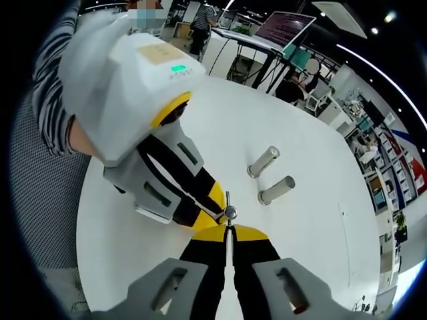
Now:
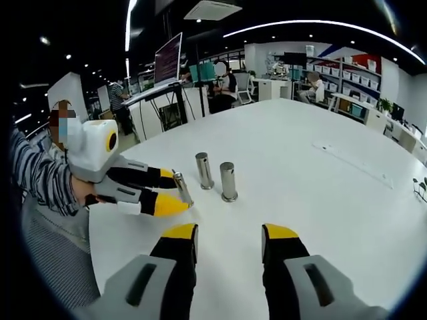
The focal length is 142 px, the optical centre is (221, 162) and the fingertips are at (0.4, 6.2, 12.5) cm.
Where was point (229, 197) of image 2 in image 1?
[264, 200]
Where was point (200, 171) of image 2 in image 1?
[260, 160]
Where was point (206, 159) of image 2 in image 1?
[275, 157]
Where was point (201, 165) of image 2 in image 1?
[267, 157]
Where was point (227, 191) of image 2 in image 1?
[269, 195]
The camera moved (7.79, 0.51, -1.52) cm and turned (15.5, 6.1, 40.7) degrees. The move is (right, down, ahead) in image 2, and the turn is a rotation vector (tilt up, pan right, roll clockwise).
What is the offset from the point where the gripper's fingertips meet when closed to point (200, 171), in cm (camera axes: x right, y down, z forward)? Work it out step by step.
Match in image 1: (260, 160)
Lens distortion: small
With the camera's turn undone = (260, 160) rotated by (-15.5, -6.1, -40.7) degrees = (248, 176)
Disparity in x = 248 − 200 = 48 px
Pixels from centre = 248 − 221 = 27 px
Depth = (focal length × move right − pixels from centre × move ahead) ÷ disparity = (142 × 7.79 − 27 × (-1.52)) ÷ 48 = (1106.18 − (-41.04)) ÷ 48 = 1147.22 ÷ 48 = 23.9 cm
Right of the camera ≈ -3.7 cm
Down from the camera ≈ 1.5 cm
Offset = (right, down, depth) − fingertips = (-3.7, 1.5, 23.9) − (0.4, 6.2, 12.5) = (-4.1, -4.7, 11.4) cm
Would closing now pinch that exact spot? no
